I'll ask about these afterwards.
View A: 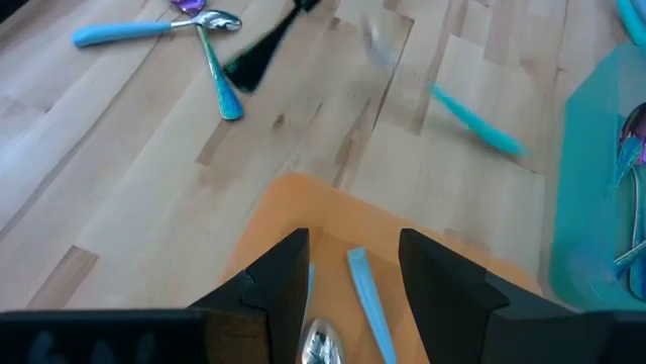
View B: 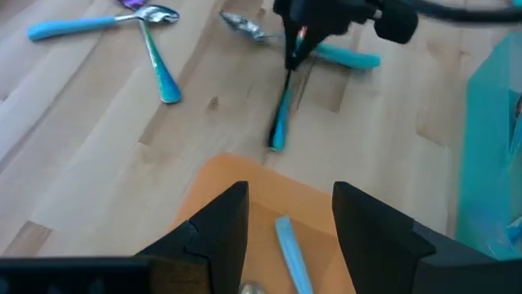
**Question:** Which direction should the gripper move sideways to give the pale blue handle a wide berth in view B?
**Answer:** right

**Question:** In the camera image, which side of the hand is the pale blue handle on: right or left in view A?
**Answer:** left

